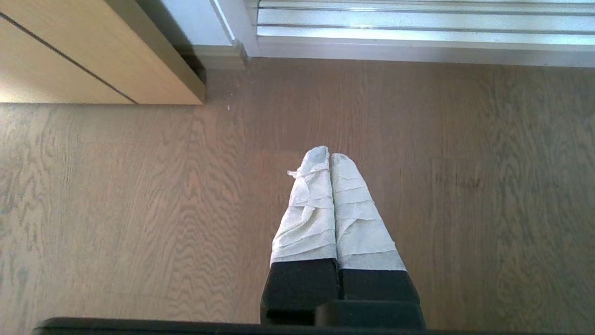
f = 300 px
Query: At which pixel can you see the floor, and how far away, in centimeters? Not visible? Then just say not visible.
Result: x=116, y=210, 64.1 centimetres
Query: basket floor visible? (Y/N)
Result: N
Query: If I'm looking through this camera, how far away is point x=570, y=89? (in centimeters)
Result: 63.9 centimetres
